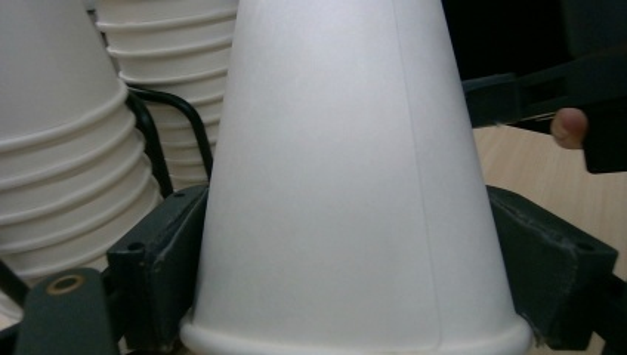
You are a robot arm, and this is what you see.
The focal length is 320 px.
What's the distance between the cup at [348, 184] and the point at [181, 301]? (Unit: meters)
Approximately 0.05 m
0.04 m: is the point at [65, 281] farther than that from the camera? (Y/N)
Y
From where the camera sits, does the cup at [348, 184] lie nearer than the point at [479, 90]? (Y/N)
Y
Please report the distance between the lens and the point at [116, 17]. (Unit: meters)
Approximately 0.16 m
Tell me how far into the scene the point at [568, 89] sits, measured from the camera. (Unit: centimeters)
Approximately 13 cm
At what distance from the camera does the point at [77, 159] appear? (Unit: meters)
Approximately 0.12 m
